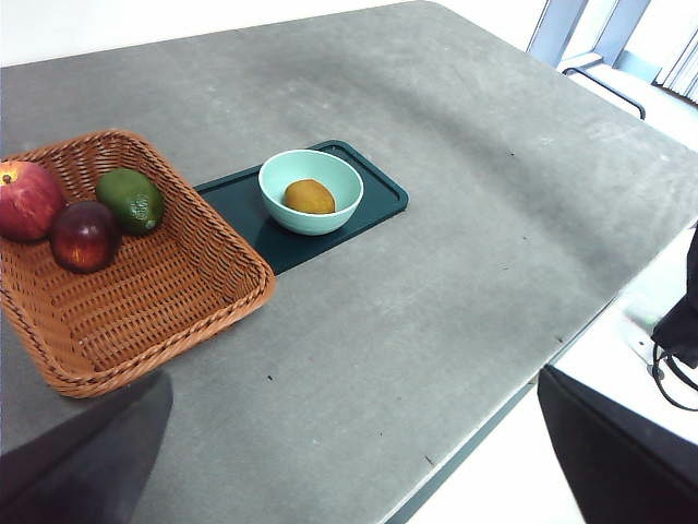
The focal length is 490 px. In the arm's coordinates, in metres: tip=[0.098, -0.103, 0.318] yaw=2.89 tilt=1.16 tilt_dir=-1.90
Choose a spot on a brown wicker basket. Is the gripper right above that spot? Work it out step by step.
Brown wicker basket: pixel (95, 330)
Spot straight below the gripper: below the image
Offset right in the image ≈ -0.193 m
Offset up in the image ≈ 0.210 m
Image right, in the arm's axes = (cos(yaw), sin(yaw)) = (cos(2.89), sin(2.89)) = (-0.969, 0.249)
Image up, in the arm's axes = (-sin(yaw), cos(yaw)) = (-0.249, -0.969)
Move = offset right × image right + offset up × image up = -0.193 × (-0.969, 0.249) + 0.210 × (-0.249, -0.969) = (0.135, -0.252) m
Target = tip + move = (0.098, -0.103) + (0.135, -0.252) = (0.233, -0.355) m
Distance to move = √(0.135² + (-0.252)²) = 0.286 m
Lined up (within 0.02 m)? 0.286 ≥ 0.02, so no
